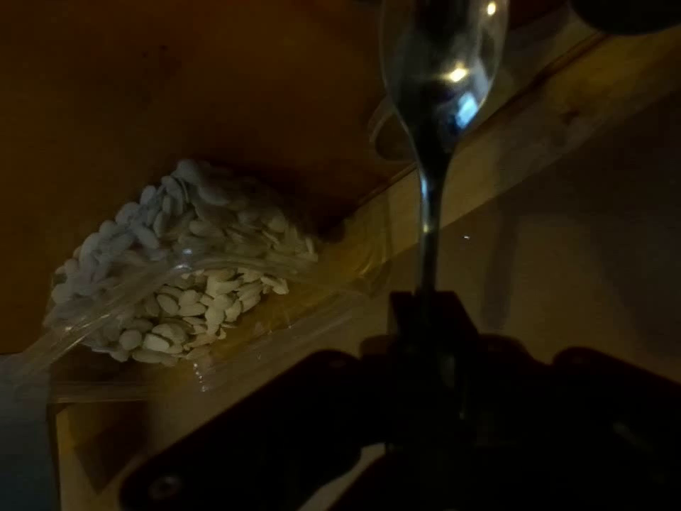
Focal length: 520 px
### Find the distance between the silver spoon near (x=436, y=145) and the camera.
~5.7 in

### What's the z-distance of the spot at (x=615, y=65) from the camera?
~9.1 in

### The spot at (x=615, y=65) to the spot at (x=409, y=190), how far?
~4.6 in

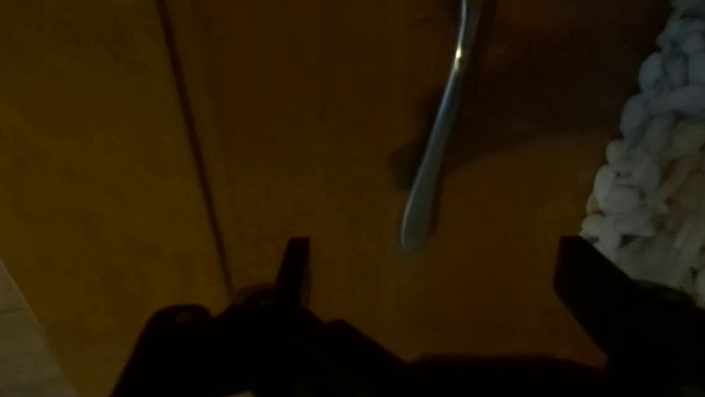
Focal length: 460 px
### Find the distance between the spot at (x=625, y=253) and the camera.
~8.6 in

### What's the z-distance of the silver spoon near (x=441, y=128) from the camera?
~7.5 in

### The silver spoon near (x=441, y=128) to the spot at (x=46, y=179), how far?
~5.9 in

